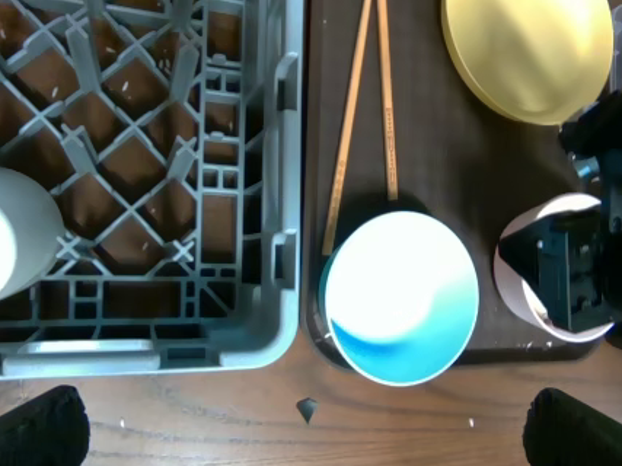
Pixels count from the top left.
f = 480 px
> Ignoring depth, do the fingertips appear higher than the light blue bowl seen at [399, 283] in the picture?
no
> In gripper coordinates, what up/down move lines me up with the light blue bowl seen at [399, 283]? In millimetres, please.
down 114
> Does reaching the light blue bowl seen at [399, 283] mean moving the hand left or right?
right
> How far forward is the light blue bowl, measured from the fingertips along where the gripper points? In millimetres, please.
247
